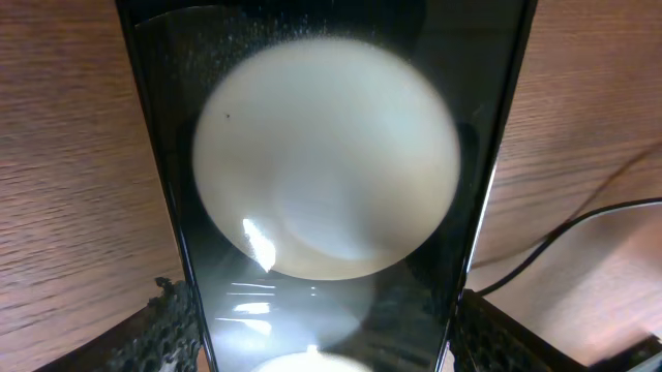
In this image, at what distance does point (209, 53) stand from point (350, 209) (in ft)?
0.150

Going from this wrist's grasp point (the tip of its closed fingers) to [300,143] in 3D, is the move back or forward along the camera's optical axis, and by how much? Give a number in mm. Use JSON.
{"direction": "back", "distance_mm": 21}

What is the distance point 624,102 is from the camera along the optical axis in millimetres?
210

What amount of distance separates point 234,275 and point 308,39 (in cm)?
6.1

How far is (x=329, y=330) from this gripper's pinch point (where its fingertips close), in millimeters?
9

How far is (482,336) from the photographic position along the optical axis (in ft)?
0.259

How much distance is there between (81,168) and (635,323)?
1.962 ft

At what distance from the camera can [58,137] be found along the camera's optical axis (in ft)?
0.350

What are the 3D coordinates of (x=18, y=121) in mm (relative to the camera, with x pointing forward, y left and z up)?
(101, 95, 20)

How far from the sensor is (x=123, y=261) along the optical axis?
0.434 ft

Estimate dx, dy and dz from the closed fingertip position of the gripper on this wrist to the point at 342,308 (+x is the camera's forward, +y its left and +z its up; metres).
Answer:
(0.000, -0.004, -0.001)

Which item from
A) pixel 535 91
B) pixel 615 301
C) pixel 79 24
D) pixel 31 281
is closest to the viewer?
pixel 79 24

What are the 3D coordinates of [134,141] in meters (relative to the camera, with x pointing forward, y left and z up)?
(0.116, 0.068, 0.016)

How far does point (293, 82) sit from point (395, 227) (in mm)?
43

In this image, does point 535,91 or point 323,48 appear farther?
point 535,91

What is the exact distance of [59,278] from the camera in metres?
0.126

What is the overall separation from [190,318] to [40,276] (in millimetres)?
79

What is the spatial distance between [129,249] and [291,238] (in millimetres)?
84

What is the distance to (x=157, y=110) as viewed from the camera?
7.0cm

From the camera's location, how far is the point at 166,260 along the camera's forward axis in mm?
139

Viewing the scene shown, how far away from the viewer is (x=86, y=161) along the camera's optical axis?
113mm

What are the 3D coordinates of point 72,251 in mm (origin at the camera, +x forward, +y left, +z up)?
(123, 96, -24)

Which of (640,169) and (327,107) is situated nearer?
(327,107)

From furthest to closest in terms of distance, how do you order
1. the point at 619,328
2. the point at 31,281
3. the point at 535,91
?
the point at 619,328
the point at 535,91
the point at 31,281

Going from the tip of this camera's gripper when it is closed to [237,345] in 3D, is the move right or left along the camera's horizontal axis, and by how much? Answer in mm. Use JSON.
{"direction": "left", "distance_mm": 27}

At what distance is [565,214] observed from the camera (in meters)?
0.241

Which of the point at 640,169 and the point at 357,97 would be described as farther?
the point at 640,169
